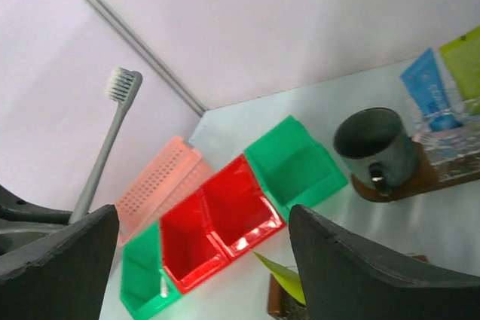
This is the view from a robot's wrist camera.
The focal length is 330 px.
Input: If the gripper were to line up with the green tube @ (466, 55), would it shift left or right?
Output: right
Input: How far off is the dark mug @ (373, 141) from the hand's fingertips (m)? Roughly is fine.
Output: 0.42
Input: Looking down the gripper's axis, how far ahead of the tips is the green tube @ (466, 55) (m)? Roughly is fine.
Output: 0.24
